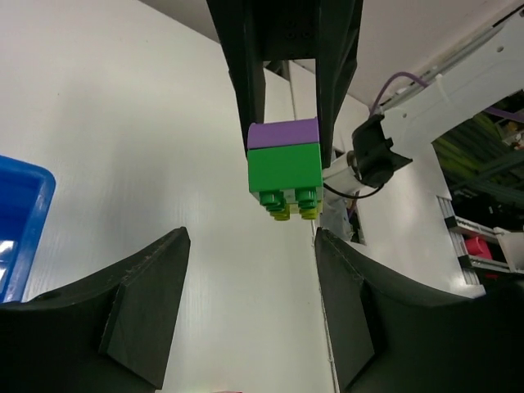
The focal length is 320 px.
In terms of depth, which comes first from the camera: the blue tray or the green brick @ (284, 167)? Answer in a sentence.
Answer:
The blue tray and the green brick @ (284, 167) differ in depth, and the closer of them is the green brick.
Can you estimate how long the green brick @ (284, 167) is? Answer in a sentence.
Answer:
Lengthwise, the green brick @ (284, 167) comes in at around 30mm.
What is the longest measurement of the purple brick @ (299, 131)? Answer in a sentence.
Answer:
Judging from the image, the purple brick @ (299, 131) is about 31mm long.
Please give distance of the green brick @ (284, 167) from the blue tray @ (26, 183). Answer in a sentence.
Answer:
Taking depth into account, the green brick @ (284, 167) and the blue tray @ (26, 183) are 220mm apart.
